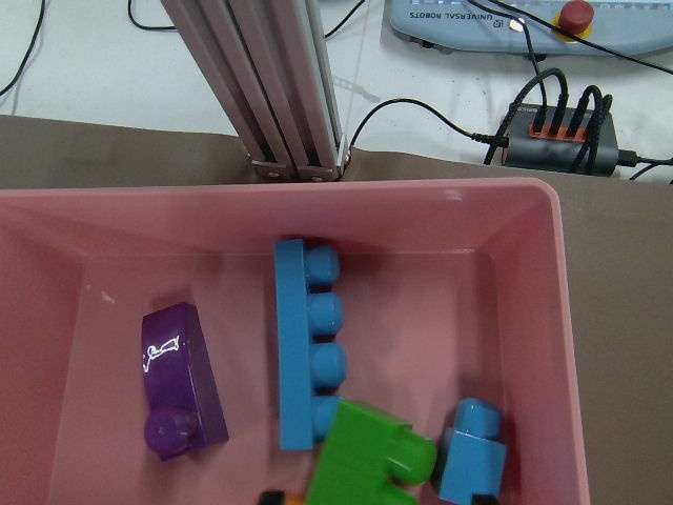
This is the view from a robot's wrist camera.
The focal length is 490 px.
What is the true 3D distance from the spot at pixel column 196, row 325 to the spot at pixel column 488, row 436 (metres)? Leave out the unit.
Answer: 0.198
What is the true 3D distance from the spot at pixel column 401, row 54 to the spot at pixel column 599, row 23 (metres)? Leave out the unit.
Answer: 0.191
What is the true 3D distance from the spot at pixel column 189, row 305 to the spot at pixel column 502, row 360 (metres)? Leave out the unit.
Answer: 0.212
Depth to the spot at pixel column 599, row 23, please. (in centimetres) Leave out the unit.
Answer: 46.2
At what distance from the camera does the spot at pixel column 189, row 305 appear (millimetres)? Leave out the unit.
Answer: 333
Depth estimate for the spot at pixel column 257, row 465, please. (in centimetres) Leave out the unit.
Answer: 31.5
